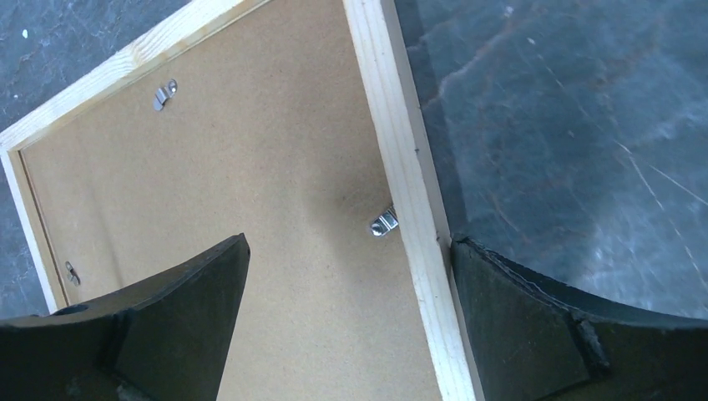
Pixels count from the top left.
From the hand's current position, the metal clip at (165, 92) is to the left.
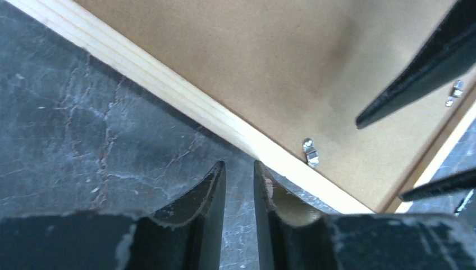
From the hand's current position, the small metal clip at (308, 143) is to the right.
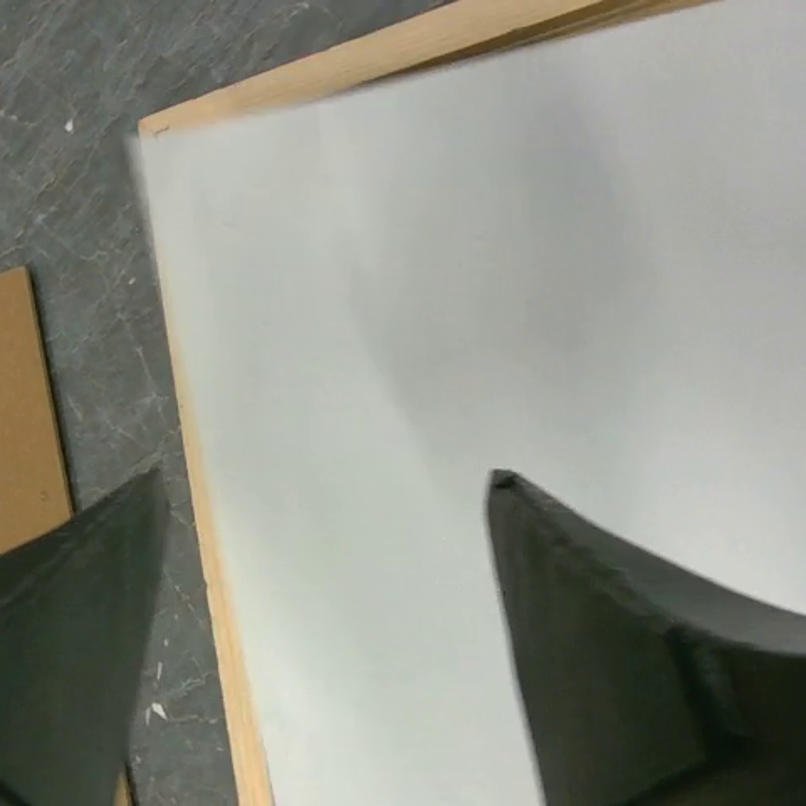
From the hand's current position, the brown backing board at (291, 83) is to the left.
